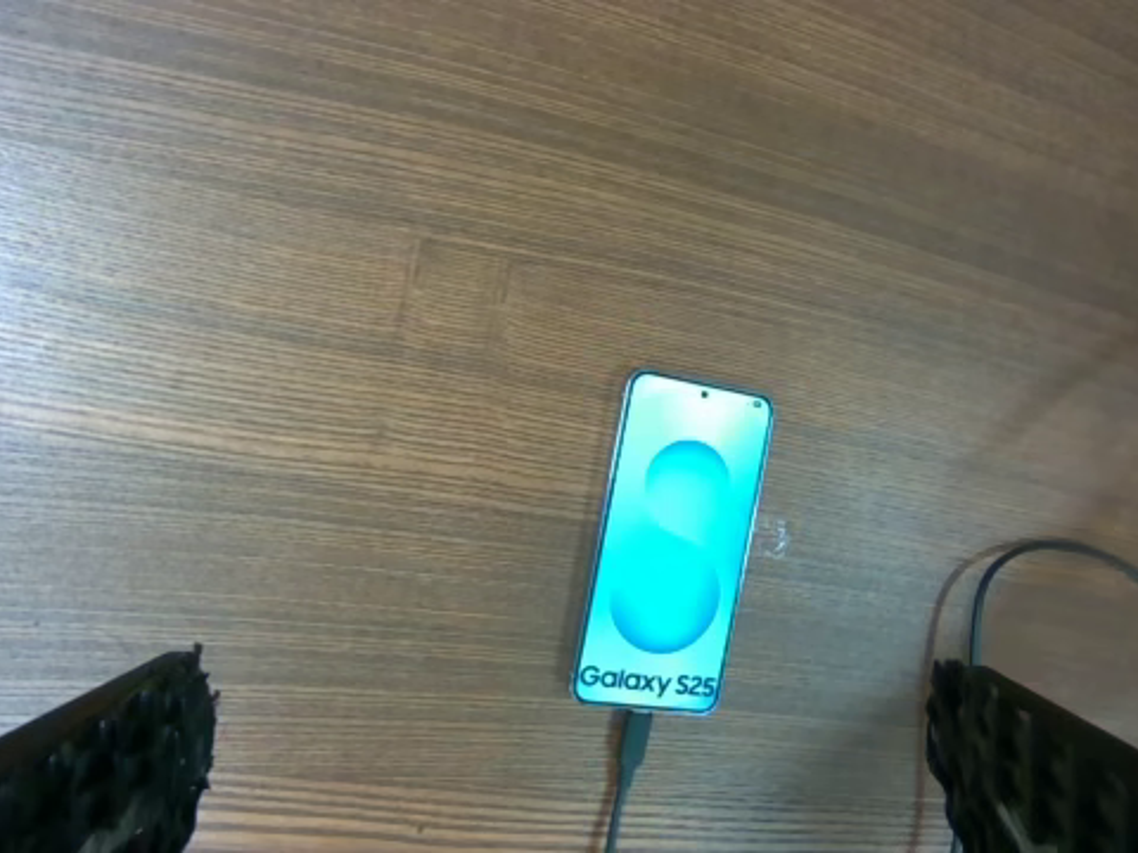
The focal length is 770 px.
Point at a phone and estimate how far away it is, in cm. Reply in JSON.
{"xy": [695, 427], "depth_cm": 34.0}
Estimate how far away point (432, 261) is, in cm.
31.3
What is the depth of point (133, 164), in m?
0.28
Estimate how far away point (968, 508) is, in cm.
39.4
